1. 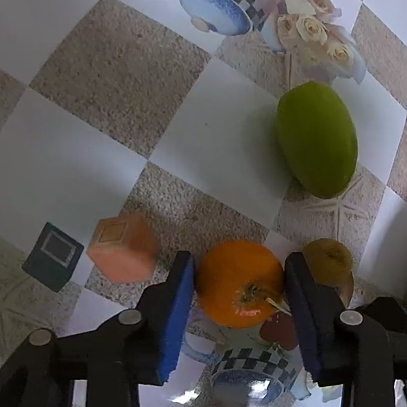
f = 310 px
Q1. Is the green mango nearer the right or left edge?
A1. right

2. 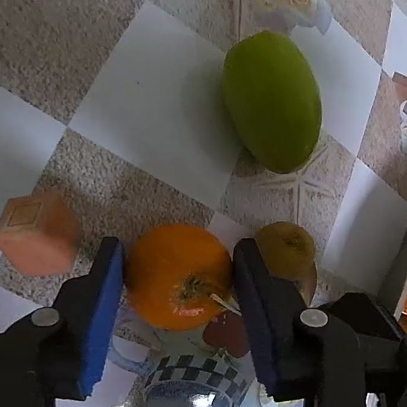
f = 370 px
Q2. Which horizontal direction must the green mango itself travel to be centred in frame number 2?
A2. left

